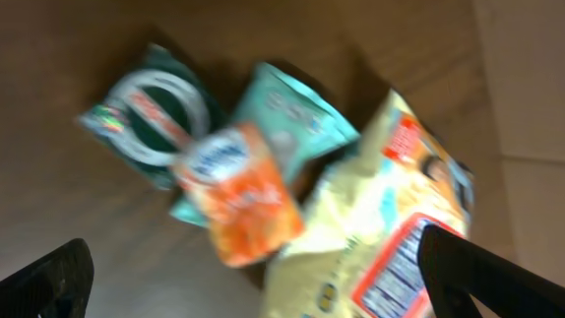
If the green pack located at [158, 112] and the packet located at [303, 126] were both pushed rightward across the camera's view, which of the packet located at [303, 126] or the green pack located at [158, 112] would be in the lead? the packet
Putting the green pack located at [158, 112] into the spot the packet located at [303, 126] currently occupies means moving it which way in the image, right or left? right
After a quarter turn clockwise of the image, which of the green pack located at [158, 112] or the orange Kleenex pack located at [226, 167] lies closer to the right edge? the green pack
